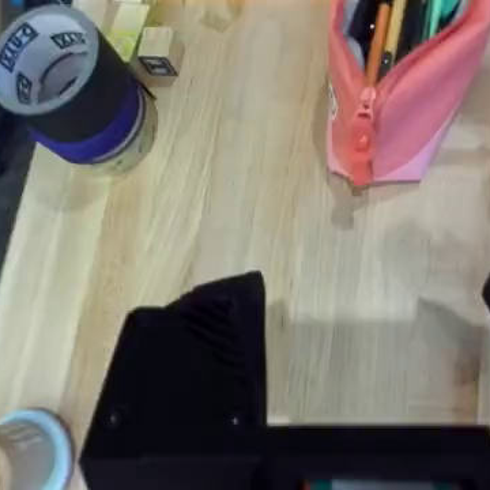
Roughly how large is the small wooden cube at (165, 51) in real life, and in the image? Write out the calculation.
Real size ≈ 4.0 cm
Edge pixels: (138, 51), (183, 51)
Apparent size = 183 − 138 = 45 px
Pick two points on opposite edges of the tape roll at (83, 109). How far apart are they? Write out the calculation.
Real size ≈ 8.6 cm
Edge pixels: (26, 122), (115, 51)
Apparent size = √((115 − 26)² + (122 − 51)²) = 114 px
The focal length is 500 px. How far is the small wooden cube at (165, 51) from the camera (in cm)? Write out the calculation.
Distance = focal length × real size ÷ apparent size = 500 × 4.0 ÷ 45 = 44.4 cm
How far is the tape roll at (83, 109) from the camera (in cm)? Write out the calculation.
Distance = focal length × real size ÷ apparent size = 500 × 8.6 ÷ 114 = 37.7 cm
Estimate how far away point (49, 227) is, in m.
0.450
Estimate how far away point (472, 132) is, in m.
0.393
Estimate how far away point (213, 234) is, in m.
0.417
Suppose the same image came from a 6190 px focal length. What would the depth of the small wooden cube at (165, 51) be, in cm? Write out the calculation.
Distance = focal length × real size ÷ apparent size = 6190 × 4.0 ÷ 45 = 550.2 cm
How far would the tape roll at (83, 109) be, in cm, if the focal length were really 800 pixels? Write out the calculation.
Distance = focal length × real size ÷ apparent size = 800 × 8.6 ÷ 114 = 60.4 cm
